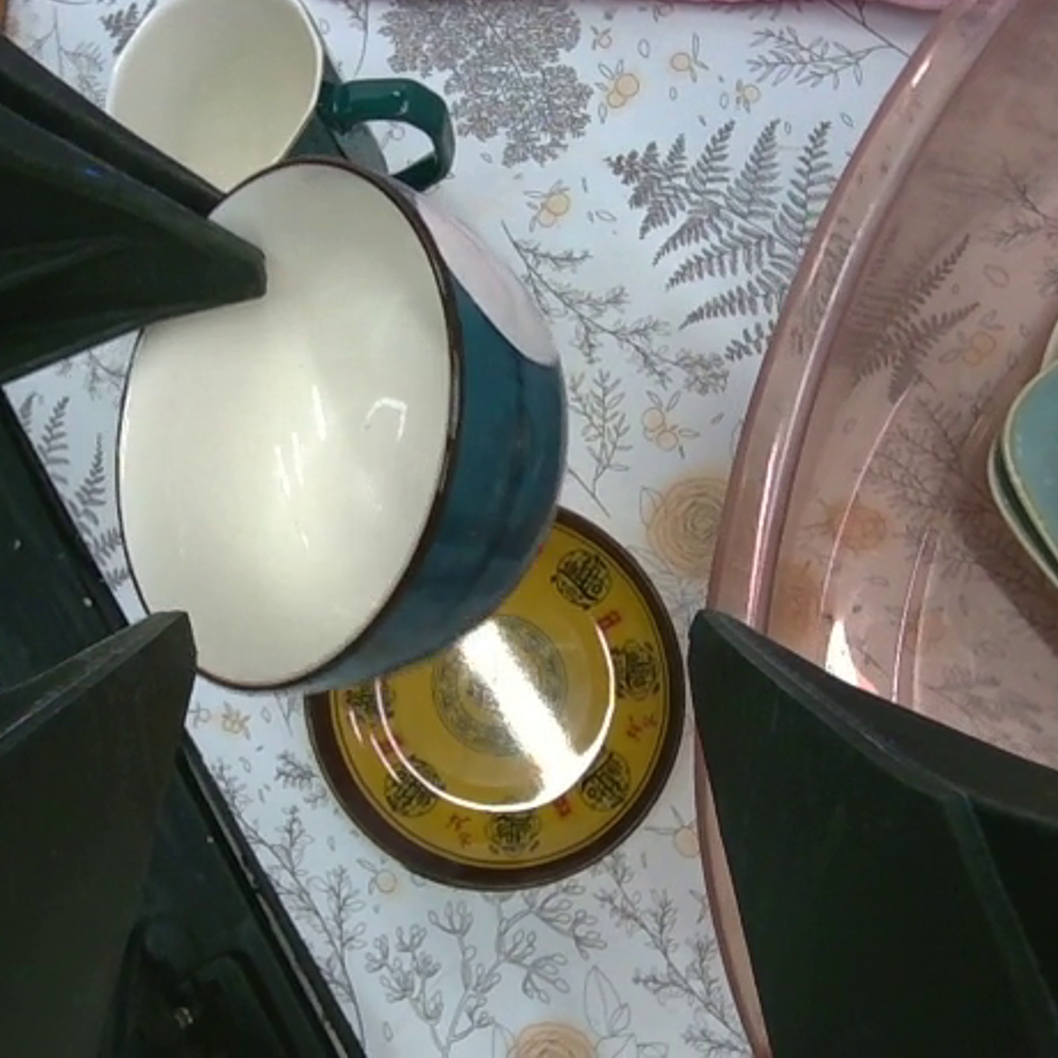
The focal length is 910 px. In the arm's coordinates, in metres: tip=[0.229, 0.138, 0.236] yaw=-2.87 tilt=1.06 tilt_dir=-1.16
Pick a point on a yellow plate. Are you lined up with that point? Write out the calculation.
Yellow plate: pixel (500, 764)
Spot straight below the gripper: (487, 640)
Gap right in the picture ≈ -0.033 m
Gap up in the picture ≈ -0.043 m
Picture right, in the arm's axes = (cos(yaw), sin(yaw)) = (cos(-2.87), sin(-2.87)) = (-0.963, -0.268)
Picture up, in the arm's axes = (-sin(yaw), cos(yaw)) = (0.268, -0.963)
Move = gap right × picture right + gap up × picture up = -0.033 × (-0.963, -0.268) + (-0.043) × (0.268, -0.963) = (0.020, 0.050) m
New position = tip + move = (0.229, 0.138) + (0.020, 0.050) = (0.249, 0.188) m
Distance to move = √(0.020² + 0.050²) = 0.054 m
Lined up (within 0.02 m)? 0.054 ≥ 0.02, so no
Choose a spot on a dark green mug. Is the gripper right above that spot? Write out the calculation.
Dark green mug: pixel (228, 86)
Spot straight below the gripper: (487, 640)
Gap right in the picture ≈ -0.114 m
Gap up in the picture ≈ 0.206 m
Picture right, in the arm's axes = (cos(yaw), sin(yaw)) = (cos(-2.87), sin(-2.87)) = (-0.963, -0.268)
Picture up, in the arm's axes = (-sin(yaw), cos(yaw)) = (0.268, -0.963)
Move = gap right × picture right + gap up × picture up = -0.114 × (-0.963, -0.268) + 0.206 × (0.268, -0.963) = (0.165, -0.168) m
New position = tip + move = (0.229, 0.138) + (0.165, -0.168) = (0.394, -0.030) m
Distance to move = √(0.165² + (-0.168)²) = 0.235 m
Lined up (within 0.02 m)? 0.235 ≥ 0.02, so no
